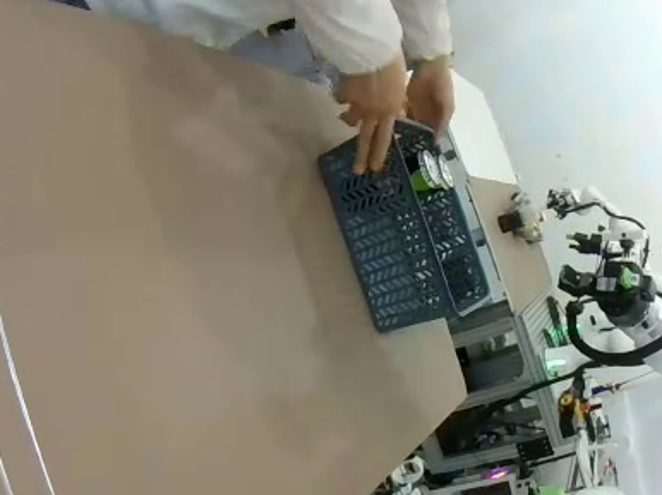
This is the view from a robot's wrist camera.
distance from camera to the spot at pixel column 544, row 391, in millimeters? Depth: 2340 millimeters.
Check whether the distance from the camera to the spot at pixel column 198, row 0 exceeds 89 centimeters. Nope
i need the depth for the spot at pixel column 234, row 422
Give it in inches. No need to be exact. About 22 inches from the camera.
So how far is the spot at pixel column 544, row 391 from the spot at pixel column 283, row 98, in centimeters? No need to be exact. Around 189 centimeters.
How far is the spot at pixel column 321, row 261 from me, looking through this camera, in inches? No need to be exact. Around 32 inches.
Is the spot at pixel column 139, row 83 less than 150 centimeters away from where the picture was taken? Yep
